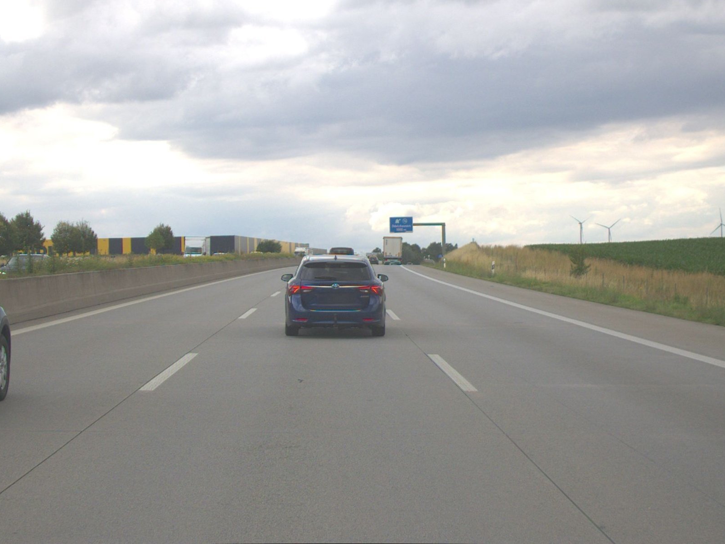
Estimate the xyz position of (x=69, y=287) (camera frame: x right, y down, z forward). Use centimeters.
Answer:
(-694, 36, 3662)

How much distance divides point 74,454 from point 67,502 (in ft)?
7.33

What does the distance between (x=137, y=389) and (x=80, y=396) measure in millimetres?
965

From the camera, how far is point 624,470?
35.5 feet

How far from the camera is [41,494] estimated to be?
376 inches

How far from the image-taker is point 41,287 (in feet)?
110

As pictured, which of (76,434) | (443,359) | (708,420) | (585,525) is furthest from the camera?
(443,359)

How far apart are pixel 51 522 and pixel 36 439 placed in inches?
154

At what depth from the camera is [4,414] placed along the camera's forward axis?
1420 centimetres

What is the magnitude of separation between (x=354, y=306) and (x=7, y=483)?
15062 mm

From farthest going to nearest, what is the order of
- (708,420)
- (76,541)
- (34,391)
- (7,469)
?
(34,391)
(708,420)
(7,469)
(76,541)

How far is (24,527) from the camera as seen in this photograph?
8.46 m

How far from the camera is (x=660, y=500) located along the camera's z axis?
9.59 metres

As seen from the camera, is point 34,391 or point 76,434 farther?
point 34,391

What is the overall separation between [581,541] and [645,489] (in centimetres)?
190

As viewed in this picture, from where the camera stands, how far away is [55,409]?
47.8 feet

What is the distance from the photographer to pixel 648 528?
341 inches

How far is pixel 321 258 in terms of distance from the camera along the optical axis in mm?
25739

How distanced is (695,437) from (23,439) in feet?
18.0

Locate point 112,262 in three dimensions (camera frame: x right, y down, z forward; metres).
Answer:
(-7.34, -0.28, 45.40)

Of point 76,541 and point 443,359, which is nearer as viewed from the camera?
point 76,541

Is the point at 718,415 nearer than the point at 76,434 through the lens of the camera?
No

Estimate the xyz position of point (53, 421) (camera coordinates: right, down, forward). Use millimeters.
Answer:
(-2702, 1299, 13549)
